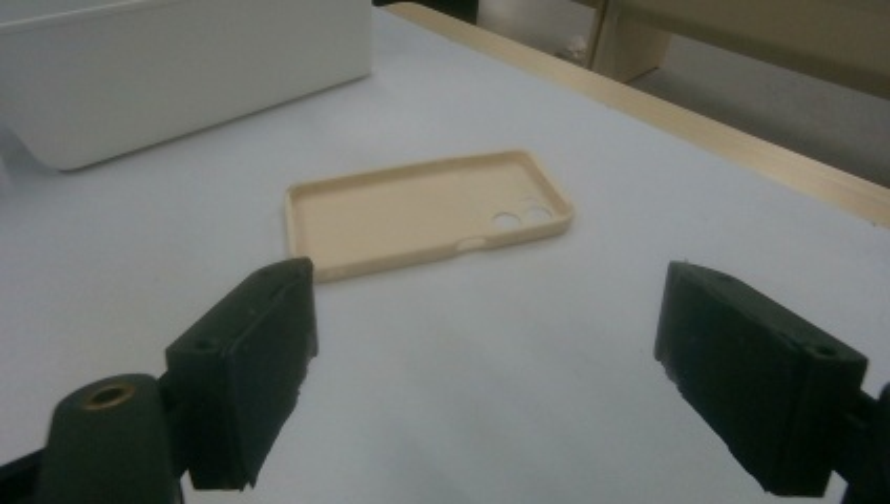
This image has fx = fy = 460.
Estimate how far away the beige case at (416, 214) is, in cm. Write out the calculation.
True size ~ 16.7 cm
Endpoints: (290, 237), (554, 189)
Size in pixels = sqrt((554 - 290)**2 + (237 - 189)**2) = 268 px
Depth = focal length * true size / size in pixels = 460 * 16.7 / 268 = 28.7 cm
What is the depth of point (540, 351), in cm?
21.6
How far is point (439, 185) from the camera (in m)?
0.30
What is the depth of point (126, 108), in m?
0.30
